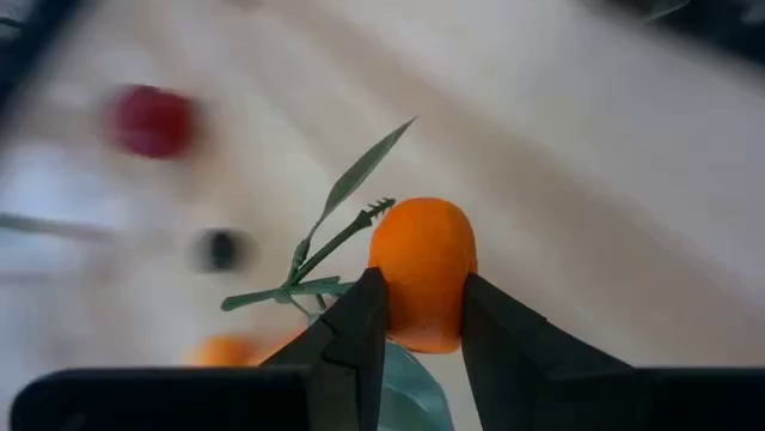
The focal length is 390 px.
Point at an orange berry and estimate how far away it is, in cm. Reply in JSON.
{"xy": [423, 241], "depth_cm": 10.0}
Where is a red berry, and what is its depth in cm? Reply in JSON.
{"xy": [152, 114], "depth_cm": 23.6}
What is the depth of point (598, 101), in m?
0.159
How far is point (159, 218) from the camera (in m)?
0.259
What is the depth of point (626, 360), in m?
0.137
